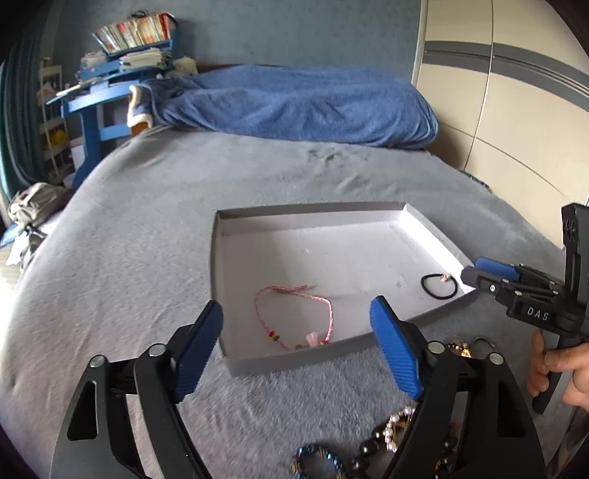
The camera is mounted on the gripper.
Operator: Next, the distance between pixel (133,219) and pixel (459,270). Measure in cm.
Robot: About 47.4cm apart.
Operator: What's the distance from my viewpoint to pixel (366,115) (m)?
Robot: Looks like 0.866m.
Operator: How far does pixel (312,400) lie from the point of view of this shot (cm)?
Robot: Pixel (312,400) sits about 14.1cm away.
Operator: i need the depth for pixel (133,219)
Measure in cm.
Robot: Estimated at 29.4cm.
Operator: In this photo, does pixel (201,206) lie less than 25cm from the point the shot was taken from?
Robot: no
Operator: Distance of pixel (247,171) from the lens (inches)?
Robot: 18.6in from the camera.
